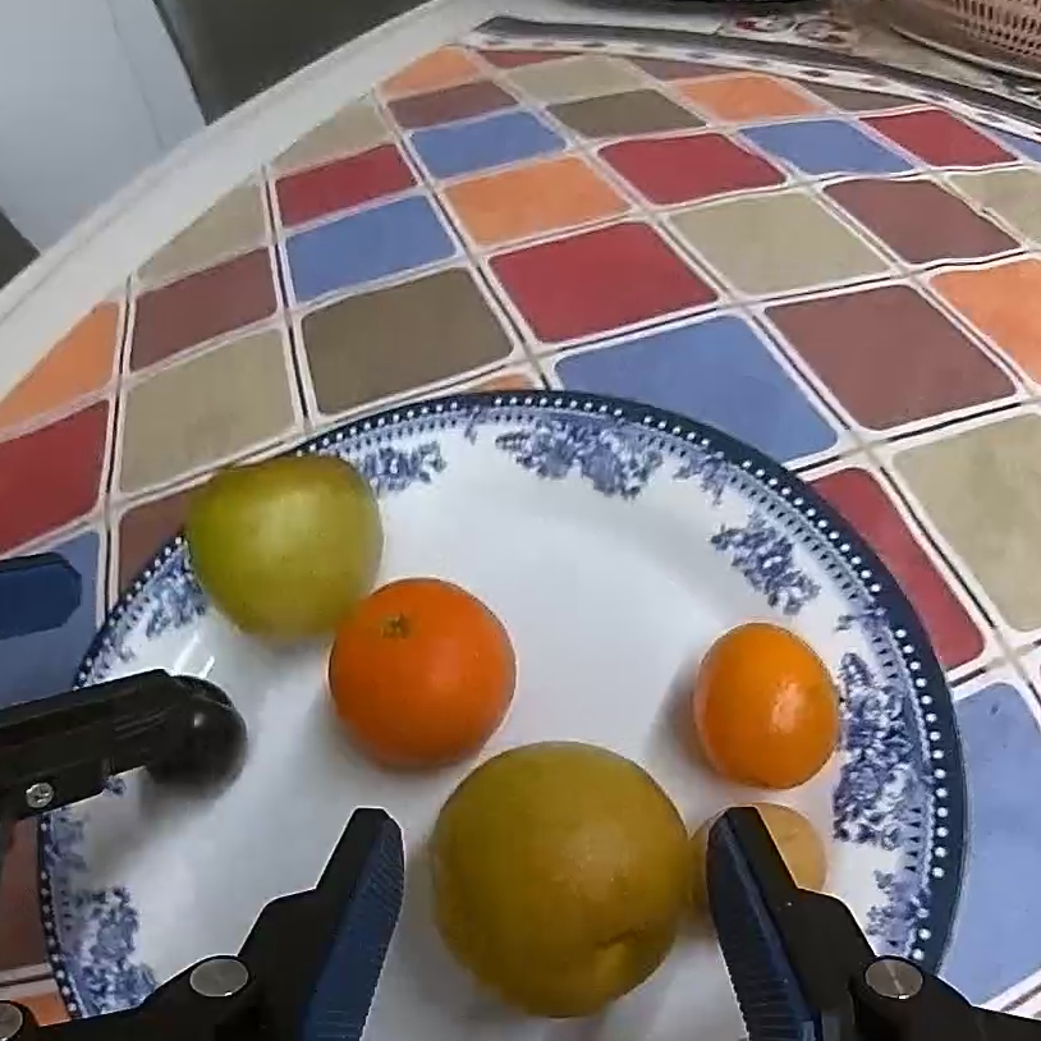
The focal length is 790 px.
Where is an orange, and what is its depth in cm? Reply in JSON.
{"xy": [417, 661], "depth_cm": 15.7}
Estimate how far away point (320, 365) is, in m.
0.261
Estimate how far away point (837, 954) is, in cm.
8.1
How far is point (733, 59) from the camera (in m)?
0.400
